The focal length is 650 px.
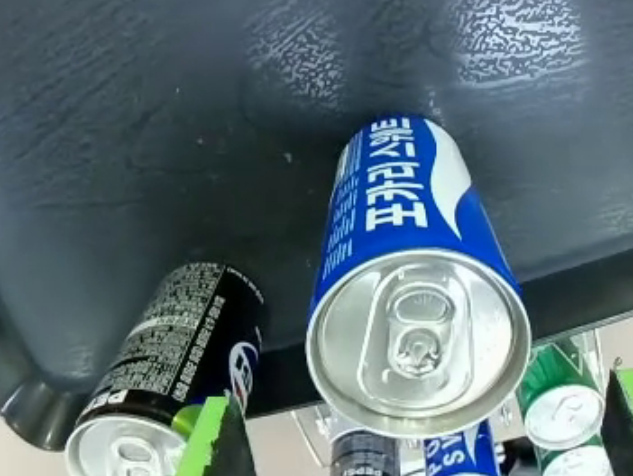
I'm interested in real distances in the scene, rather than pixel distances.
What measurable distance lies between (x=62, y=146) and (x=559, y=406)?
31.5cm

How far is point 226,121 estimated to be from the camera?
0.918 feet

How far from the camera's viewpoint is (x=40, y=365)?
34.5 cm

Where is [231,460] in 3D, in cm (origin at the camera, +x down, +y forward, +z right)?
(5.1, 14.3, -2.0)

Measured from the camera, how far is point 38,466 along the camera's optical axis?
2.085 feet

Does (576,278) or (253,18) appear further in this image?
(576,278)

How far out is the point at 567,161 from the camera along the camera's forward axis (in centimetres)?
27.1

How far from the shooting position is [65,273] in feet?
1.044

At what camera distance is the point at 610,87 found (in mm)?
256

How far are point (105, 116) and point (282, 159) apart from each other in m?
0.083

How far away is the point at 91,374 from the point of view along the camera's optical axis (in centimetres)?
34.3

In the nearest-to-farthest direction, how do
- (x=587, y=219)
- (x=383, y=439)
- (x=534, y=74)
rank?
(x=534, y=74), (x=587, y=219), (x=383, y=439)

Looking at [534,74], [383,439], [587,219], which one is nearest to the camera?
[534,74]

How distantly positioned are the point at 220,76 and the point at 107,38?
0.179 ft

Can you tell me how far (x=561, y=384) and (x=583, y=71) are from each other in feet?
0.666

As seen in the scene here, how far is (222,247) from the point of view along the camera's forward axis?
305 millimetres

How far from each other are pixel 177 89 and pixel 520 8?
0.150 m

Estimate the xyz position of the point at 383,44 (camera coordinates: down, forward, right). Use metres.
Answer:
(-0.080, 0.261, 0.027)

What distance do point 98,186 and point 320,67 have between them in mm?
118

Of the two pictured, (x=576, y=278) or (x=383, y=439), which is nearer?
(x=576, y=278)

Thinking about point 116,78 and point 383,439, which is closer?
point 116,78

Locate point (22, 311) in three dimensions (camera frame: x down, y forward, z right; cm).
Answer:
(4.1, 33.1, -16.0)

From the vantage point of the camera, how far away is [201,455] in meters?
0.135
